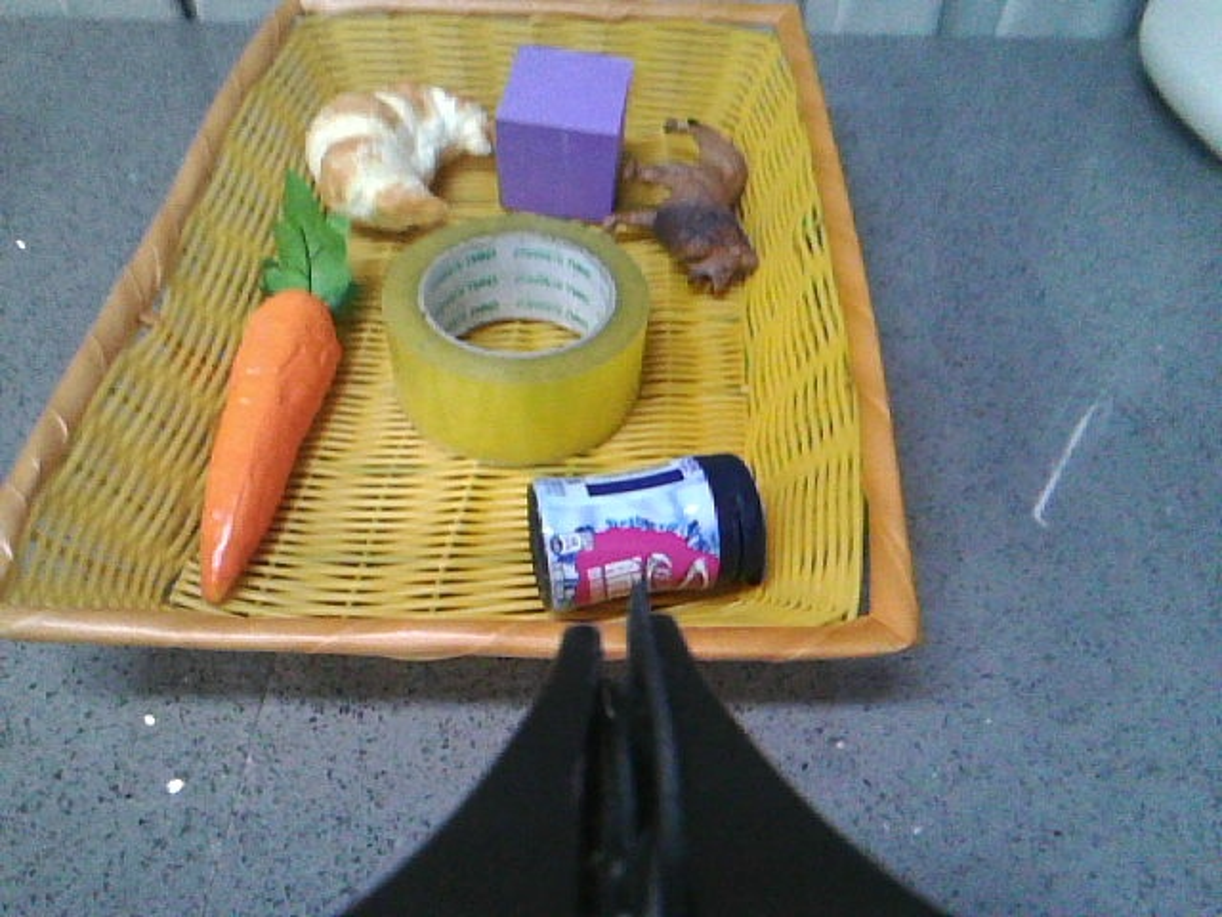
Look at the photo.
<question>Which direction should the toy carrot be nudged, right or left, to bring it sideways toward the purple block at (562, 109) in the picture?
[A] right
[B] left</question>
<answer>[A] right</answer>
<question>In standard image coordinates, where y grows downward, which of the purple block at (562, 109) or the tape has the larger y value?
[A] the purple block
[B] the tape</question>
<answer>[B] the tape</answer>
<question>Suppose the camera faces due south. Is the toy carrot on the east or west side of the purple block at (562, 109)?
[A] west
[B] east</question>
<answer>[B] east</answer>
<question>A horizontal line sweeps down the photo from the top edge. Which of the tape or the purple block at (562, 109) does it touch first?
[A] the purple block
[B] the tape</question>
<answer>[A] the purple block</answer>
